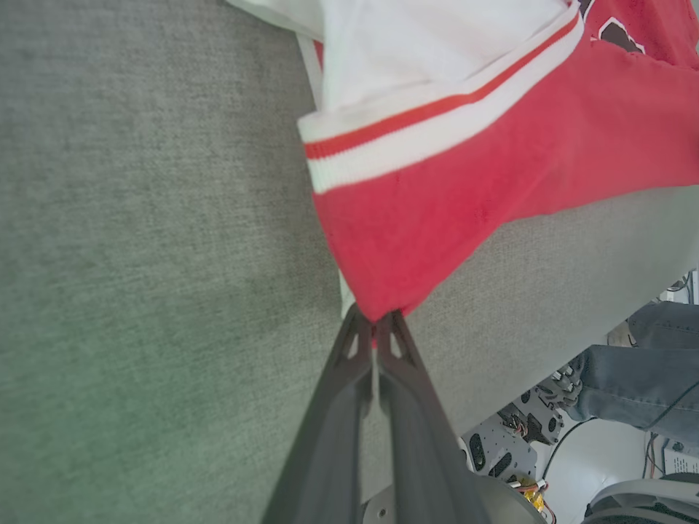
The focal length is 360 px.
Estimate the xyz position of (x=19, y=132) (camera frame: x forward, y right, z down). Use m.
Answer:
(0.094, -0.085, -0.033)

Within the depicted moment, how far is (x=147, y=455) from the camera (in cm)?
11.5

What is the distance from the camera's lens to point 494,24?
15.3 centimetres

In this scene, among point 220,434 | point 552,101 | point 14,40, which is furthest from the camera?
point 552,101

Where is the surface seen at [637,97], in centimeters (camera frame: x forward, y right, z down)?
(22.2, 19.7, -11.3)

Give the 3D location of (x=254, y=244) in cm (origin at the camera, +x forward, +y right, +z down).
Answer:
(12.3, -3.1, -0.6)

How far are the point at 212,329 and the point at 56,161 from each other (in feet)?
0.206

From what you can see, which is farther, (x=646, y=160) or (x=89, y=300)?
(x=646, y=160)

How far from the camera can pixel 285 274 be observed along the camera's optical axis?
129 mm

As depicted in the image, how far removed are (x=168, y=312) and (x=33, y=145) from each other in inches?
2.20

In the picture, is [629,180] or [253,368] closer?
[253,368]

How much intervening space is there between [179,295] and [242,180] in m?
0.041

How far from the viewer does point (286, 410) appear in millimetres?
136

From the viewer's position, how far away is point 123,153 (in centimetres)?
10.5

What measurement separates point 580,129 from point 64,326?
0.252m

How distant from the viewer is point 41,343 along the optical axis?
10.0 cm

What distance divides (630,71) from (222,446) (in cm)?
31.2

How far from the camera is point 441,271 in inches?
5.45

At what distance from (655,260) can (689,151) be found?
0.320 ft

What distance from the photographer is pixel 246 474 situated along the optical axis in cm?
13.3

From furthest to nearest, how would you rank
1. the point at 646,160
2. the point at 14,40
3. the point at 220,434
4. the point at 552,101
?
the point at 646,160 → the point at 552,101 → the point at 220,434 → the point at 14,40

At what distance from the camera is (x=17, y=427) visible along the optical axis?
98 millimetres
